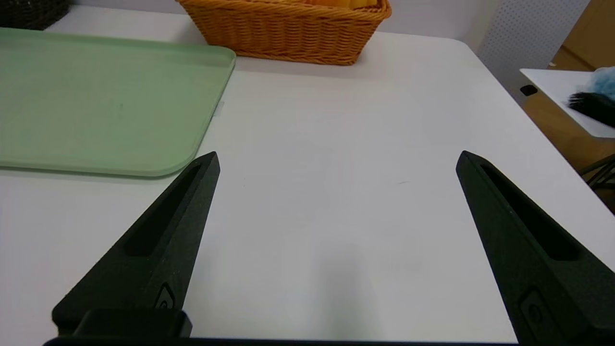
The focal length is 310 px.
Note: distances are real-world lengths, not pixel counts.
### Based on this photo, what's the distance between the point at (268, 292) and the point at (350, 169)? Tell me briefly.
Around 14.5 centimeters.

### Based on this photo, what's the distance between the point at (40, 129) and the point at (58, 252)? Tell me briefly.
Around 16.0 centimeters.

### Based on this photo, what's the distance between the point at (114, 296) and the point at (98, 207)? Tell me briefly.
Around 22.4 centimeters.

